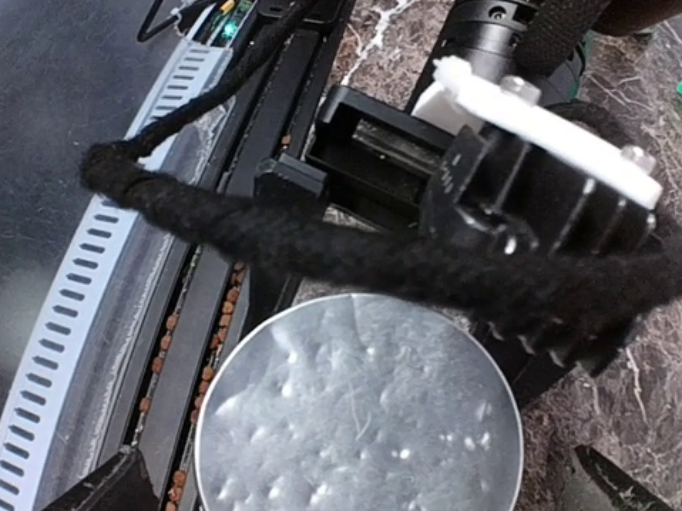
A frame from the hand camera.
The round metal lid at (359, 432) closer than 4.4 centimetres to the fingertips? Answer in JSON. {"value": true}
